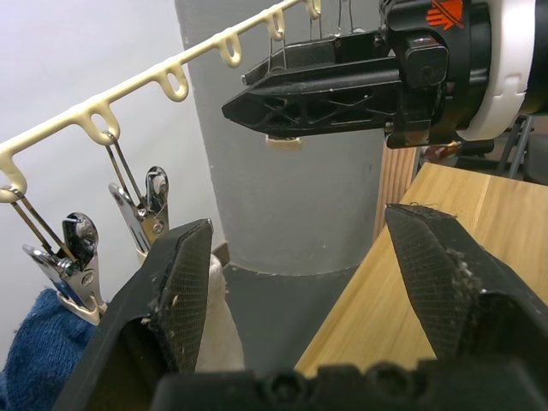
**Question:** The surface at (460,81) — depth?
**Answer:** 11.6 cm or so.

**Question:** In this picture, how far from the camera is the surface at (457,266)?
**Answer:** It's about 6.8 cm away.

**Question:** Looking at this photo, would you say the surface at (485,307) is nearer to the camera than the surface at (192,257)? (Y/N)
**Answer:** Y

